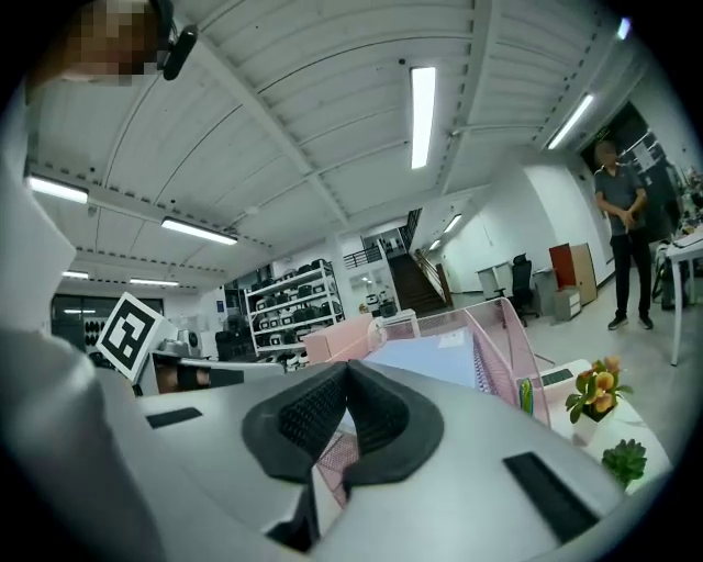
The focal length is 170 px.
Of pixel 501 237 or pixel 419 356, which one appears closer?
pixel 419 356

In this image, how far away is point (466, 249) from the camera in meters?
4.388

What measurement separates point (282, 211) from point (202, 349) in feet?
18.194

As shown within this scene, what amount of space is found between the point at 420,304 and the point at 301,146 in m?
4.810

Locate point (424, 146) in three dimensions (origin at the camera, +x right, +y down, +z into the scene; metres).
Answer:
(0.812, -1.426, 1.415)

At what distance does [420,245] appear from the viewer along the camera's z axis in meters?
5.222

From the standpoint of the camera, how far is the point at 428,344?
32.1 centimetres

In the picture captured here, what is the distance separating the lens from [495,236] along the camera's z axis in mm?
3004

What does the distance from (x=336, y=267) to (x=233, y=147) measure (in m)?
2.577

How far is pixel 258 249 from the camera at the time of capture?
3.510m

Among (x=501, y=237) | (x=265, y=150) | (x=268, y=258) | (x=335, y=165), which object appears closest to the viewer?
(x=265, y=150)

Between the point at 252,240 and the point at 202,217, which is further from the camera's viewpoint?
the point at 252,240

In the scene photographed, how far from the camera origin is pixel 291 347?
3.328 m

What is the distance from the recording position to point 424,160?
1630 millimetres

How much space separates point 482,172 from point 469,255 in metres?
2.491

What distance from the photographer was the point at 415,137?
4.260 feet

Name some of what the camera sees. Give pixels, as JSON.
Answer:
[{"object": "pink mesh wall", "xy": [500, 346]}]

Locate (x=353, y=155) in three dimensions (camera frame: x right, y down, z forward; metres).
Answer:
(0.056, -1.627, 1.888)
